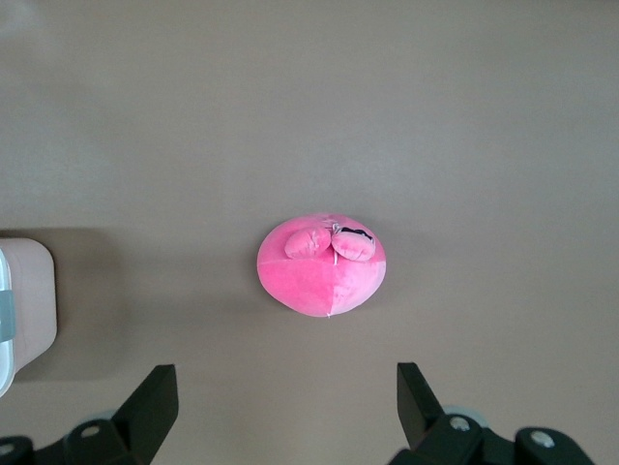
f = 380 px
Which has the larger distance to the camera, the spot at pixel x=390, y=224 or the toy at pixel x=321, y=264?
A. the spot at pixel x=390, y=224
B. the toy at pixel x=321, y=264
A.
Which has the larger distance to the camera, the spot at pixel x=268, y=351 or the spot at pixel x=10, y=342?
A. the spot at pixel x=268, y=351
B. the spot at pixel x=10, y=342
A.
Depth of the spot at pixel x=452, y=97 from the viewer?
A. 38.0 inches
B. 23.9 inches
B.
Measure how far the toy at pixel x=321, y=264 and the spot at pixel x=224, y=433 are from each other.
A. 15.3 inches
B. 69.0 inches
C. 7.2 inches
D. 32.5 inches
A.
Please tell me the depth of the spot at pixel x=483, y=223 as seen from the camera.
A. 9.9 inches
B. 15.6 inches
C. 24.7 inches
D. 6.2 inches
C.
What's the straight distance from the spot at pixel x=10, y=342 over to the spot at pixel x=452, y=97?
A. 28.9 inches
B. 61.3 inches
A.
